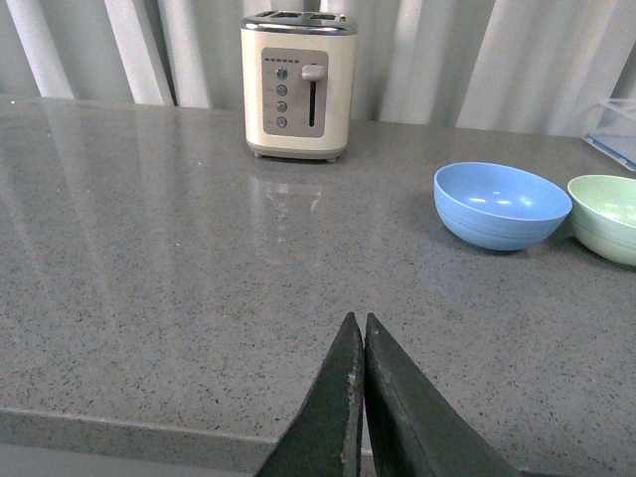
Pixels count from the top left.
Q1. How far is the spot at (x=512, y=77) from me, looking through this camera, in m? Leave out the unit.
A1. 0.719

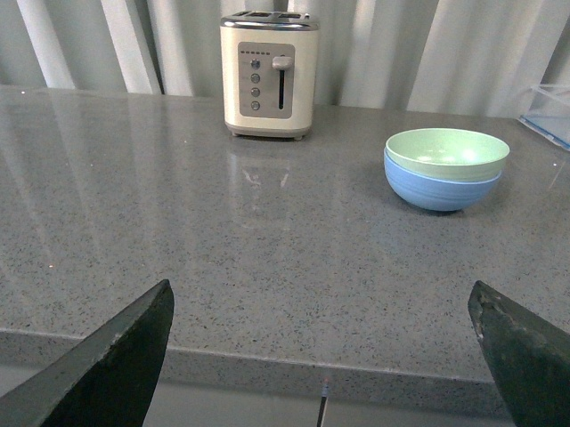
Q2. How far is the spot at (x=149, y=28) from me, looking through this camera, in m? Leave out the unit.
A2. 0.777

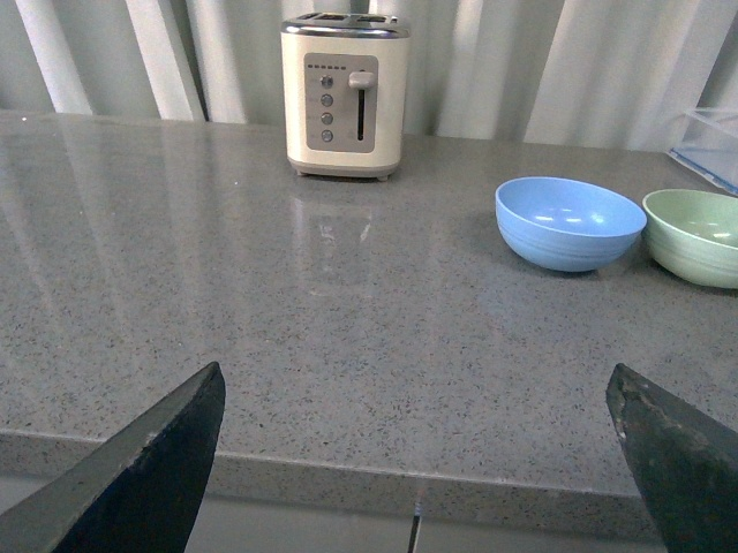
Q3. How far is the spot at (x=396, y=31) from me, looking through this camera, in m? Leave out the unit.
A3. 0.507

